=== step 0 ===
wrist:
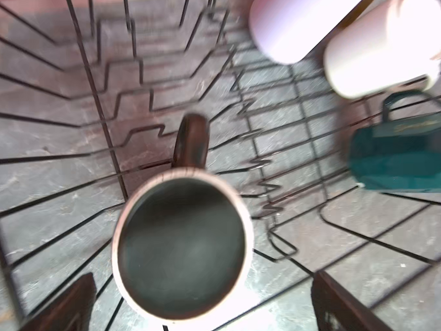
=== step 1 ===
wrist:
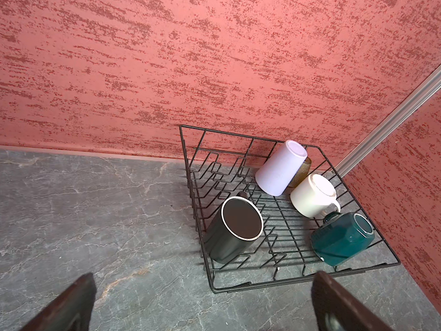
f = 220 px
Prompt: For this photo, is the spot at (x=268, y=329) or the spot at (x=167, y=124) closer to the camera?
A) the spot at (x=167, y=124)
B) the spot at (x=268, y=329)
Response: B

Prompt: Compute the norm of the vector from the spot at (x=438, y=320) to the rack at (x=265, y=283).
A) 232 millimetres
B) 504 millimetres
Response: B

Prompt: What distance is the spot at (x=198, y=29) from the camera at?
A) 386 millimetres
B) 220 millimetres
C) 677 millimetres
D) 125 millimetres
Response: A

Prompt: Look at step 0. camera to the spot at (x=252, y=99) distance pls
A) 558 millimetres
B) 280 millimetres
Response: B

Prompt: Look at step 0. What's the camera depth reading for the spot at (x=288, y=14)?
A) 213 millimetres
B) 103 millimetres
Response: A

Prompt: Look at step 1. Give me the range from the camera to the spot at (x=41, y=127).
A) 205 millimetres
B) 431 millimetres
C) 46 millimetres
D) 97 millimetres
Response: B

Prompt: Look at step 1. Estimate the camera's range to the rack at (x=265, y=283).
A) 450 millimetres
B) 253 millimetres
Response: A

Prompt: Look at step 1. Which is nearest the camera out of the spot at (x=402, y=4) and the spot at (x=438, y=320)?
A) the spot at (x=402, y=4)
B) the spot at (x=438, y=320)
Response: A

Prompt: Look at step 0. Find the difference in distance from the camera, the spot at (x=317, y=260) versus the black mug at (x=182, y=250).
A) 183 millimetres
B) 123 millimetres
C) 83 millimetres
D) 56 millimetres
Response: A

